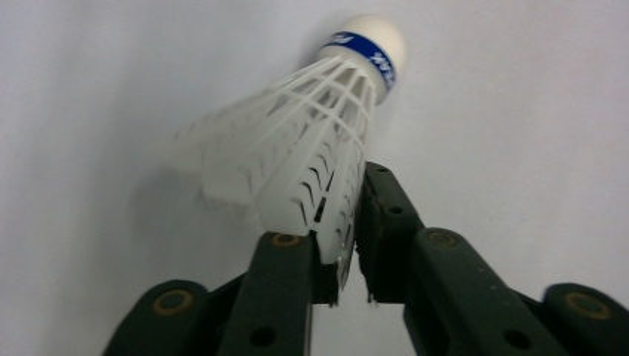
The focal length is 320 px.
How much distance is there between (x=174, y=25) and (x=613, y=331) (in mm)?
135

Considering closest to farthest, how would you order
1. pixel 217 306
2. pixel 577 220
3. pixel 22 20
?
pixel 217 306 → pixel 22 20 → pixel 577 220

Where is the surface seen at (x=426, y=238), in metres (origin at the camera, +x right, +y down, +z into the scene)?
(0.025, 0.013, 0.072)

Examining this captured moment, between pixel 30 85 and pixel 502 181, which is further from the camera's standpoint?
pixel 502 181

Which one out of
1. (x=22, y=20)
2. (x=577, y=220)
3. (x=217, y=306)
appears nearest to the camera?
(x=217, y=306)

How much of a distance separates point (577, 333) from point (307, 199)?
0.056 m

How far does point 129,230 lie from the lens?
112 millimetres

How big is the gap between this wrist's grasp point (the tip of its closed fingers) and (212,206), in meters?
0.046

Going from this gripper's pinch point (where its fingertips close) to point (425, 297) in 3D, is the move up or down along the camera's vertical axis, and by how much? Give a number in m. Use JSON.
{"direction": "down", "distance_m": 0.017}

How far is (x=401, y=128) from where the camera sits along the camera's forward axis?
0.120 metres

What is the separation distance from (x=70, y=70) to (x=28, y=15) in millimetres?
20

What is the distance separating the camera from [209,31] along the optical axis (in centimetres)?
11.0

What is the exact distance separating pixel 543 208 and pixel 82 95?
0.177 m

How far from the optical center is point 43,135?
0.349 ft

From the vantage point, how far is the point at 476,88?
0.123 m

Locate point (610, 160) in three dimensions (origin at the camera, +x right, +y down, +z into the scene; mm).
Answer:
(121, -7, 131)

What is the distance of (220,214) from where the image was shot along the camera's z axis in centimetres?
11.5

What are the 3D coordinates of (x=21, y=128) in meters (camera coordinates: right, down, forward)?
(-0.097, -0.017, 0.106)

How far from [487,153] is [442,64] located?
0.039 meters

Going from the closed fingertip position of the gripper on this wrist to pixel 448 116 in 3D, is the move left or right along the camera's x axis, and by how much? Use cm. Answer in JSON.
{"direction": "right", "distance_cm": 4.1}

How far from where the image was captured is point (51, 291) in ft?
0.363

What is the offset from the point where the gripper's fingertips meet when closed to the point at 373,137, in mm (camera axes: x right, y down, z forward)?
(12, -23, 6)

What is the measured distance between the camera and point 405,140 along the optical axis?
12.1 cm

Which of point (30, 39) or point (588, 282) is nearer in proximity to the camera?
point (30, 39)

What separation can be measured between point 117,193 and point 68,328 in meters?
0.051

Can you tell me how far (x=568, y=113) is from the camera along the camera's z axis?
0.419 ft

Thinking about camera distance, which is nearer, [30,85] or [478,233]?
[30,85]
